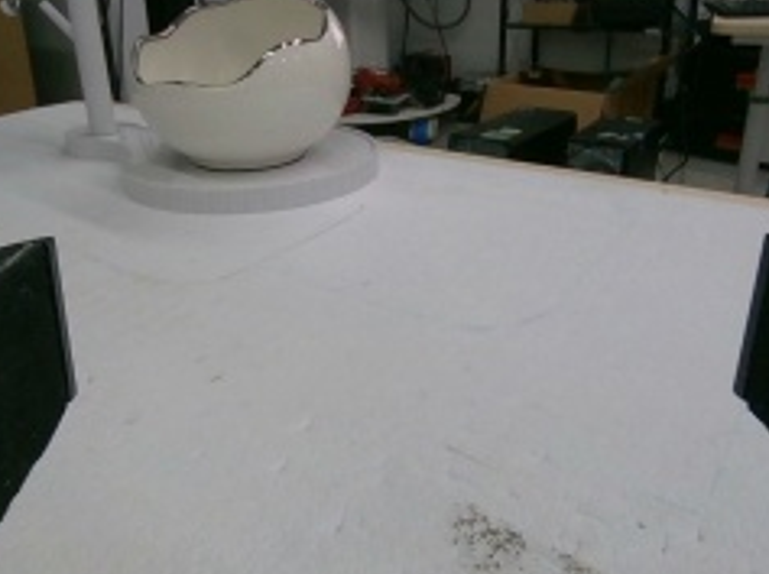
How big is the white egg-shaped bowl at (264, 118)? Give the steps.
Actual span ~ 12.3 cm
Opposite edges: (159, 135), (339, 25)
Apparent span = sqrt((339 - 159)**2 + (135 - 25)**2) = 211 px
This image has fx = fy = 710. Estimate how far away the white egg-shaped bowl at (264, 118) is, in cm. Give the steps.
Distance = focal length * actual span / apparent span = 710 * 12.3 / 211 = 41.4 cm
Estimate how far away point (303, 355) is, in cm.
25.2
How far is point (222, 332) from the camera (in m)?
0.270
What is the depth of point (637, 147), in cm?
160.7
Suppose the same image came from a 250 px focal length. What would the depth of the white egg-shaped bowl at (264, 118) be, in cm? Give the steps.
Distance = focal length * actual span / apparent span = 250 * 12.3 / 211 = 14.6 cm
